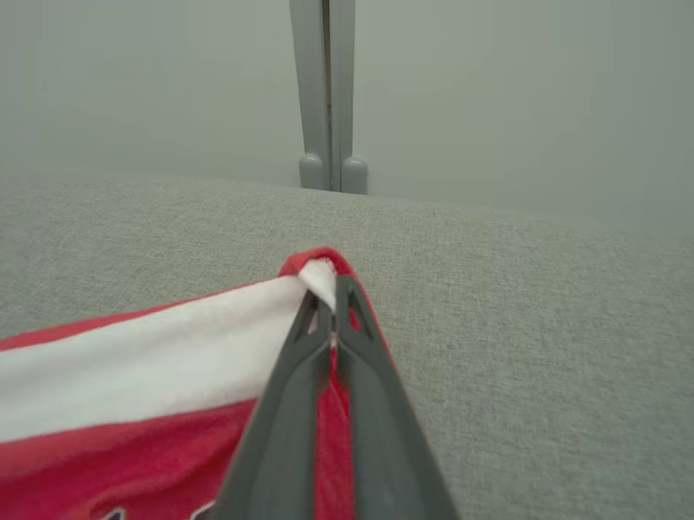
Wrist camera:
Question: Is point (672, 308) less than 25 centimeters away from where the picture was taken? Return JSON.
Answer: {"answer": true}

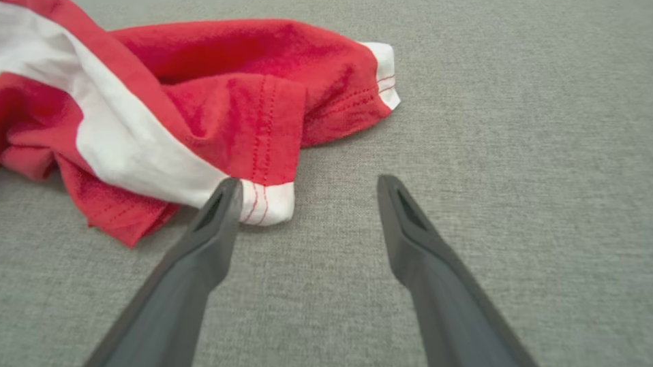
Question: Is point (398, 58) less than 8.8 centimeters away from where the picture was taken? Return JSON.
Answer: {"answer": false}

